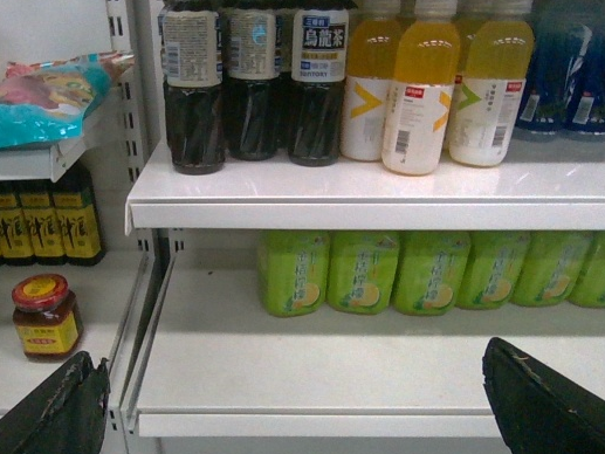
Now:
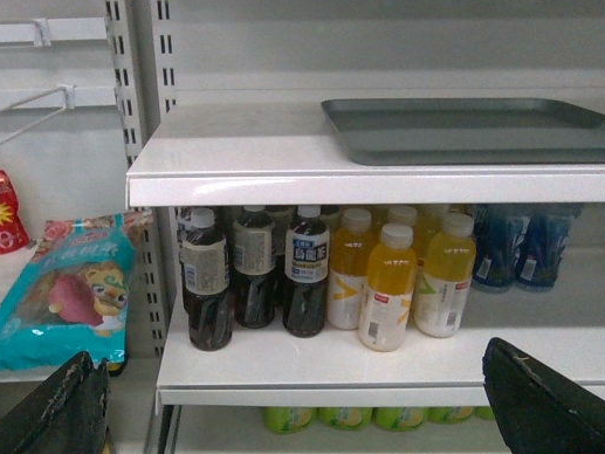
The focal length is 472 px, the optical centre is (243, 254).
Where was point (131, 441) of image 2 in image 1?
[103, 323]
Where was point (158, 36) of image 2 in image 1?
out of view
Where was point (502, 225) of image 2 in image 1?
[556, 43]
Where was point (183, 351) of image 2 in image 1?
[163, 175]
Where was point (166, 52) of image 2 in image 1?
out of view
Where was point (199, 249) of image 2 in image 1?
[183, 16]
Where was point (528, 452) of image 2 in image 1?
on the gripper
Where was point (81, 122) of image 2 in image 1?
out of view
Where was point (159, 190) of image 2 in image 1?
out of view
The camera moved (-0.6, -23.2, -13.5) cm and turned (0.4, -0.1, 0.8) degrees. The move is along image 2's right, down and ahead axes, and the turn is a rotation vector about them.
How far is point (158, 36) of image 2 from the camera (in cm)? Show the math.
In image 1: out of view, so can't triangulate
Depth by eye ≈ 74.0 cm
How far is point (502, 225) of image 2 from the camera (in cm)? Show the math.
In image 1: (556, 43)
Lens distortion: too large to triangulate
Depth by eye ≈ 75.4 cm
